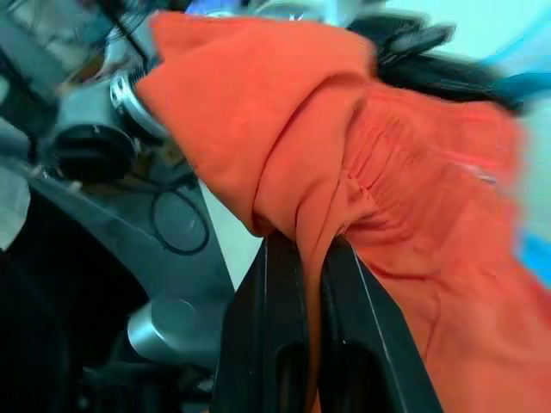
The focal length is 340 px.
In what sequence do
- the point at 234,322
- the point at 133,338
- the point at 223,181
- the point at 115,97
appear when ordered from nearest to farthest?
the point at 234,322 → the point at 223,181 → the point at 115,97 → the point at 133,338

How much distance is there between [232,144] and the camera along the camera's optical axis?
0.279ft

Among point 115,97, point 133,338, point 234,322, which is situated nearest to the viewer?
point 234,322

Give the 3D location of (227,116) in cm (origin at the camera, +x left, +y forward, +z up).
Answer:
(1.1, 8.8, 2.3)

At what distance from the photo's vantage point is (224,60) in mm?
95

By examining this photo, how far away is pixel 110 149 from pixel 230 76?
226mm

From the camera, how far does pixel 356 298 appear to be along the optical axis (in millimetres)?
64

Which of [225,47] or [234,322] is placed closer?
[234,322]

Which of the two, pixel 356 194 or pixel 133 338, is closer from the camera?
pixel 356 194

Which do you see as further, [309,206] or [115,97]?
[115,97]

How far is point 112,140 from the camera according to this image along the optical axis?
0.278 metres

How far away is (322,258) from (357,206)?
0.032 meters

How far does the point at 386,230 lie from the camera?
0.366 feet

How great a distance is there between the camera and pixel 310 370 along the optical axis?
6.5 cm

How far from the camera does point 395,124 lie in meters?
0.116

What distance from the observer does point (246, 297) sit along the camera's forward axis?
6.5 cm

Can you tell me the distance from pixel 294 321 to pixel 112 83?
0.958 feet

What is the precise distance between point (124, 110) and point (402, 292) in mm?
262

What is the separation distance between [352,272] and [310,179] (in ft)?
0.070

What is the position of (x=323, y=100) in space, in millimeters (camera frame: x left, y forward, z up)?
(-13, 86, 27)

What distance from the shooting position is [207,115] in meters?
0.091

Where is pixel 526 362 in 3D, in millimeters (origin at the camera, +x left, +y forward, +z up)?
(-89, 119, -55)

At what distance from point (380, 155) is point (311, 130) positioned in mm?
39
